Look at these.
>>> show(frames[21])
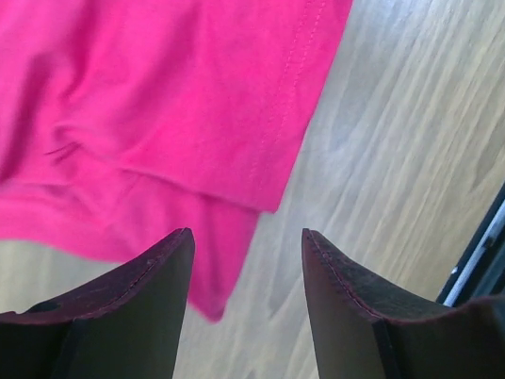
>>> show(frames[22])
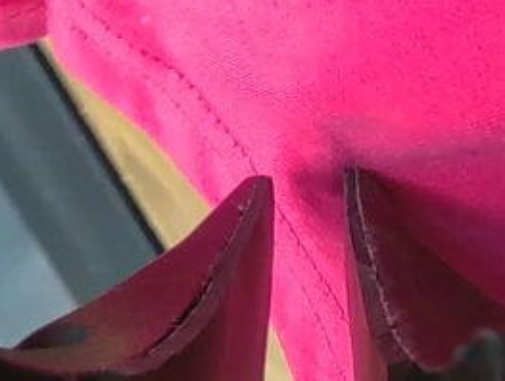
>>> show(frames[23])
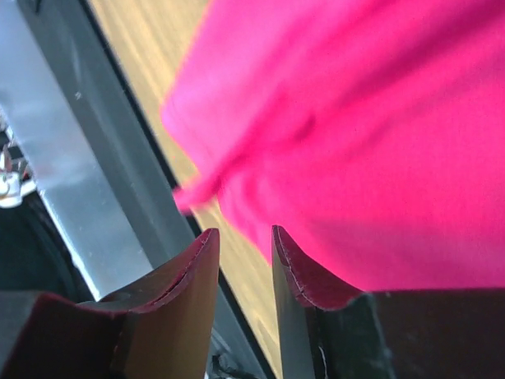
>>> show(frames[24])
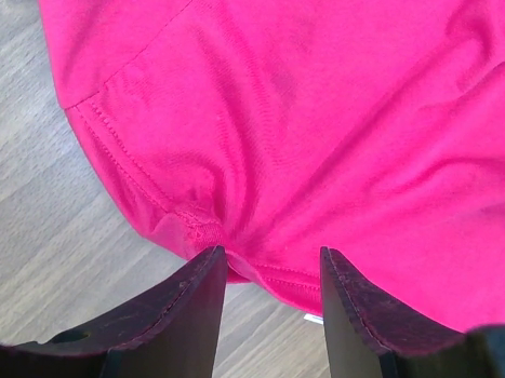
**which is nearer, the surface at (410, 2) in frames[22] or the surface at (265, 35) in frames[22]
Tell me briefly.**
The surface at (410, 2) in frames[22], by the look of it.

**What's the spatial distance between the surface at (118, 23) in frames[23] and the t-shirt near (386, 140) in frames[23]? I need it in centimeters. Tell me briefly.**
That's roughly 21.2 centimeters.

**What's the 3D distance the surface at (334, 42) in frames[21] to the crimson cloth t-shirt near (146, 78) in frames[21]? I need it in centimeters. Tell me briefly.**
My estimate is 9.7 centimeters.

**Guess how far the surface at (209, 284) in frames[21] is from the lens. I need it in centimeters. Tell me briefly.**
The surface at (209, 284) in frames[21] sits about 21.8 centimeters away.

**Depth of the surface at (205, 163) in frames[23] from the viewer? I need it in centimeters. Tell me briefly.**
Roughly 21.0 centimeters.

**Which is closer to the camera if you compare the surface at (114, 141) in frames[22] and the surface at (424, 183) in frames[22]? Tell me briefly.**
Pretty sure it's the surface at (424, 183) in frames[22].

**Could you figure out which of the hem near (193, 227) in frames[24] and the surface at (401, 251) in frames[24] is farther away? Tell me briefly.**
Farther: the surface at (401, 251) in frames[24]

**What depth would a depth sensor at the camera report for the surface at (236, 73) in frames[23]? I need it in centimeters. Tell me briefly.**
It's about 16.3 centimeters away.

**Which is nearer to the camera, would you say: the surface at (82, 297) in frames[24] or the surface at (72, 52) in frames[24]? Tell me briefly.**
The surface at (72, 52) in frames[24] is closer.

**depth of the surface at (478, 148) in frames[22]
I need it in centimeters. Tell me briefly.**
11.5 centimeters from the camera.

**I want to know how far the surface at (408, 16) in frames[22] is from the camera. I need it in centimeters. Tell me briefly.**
It's 11.2 centimeters away.

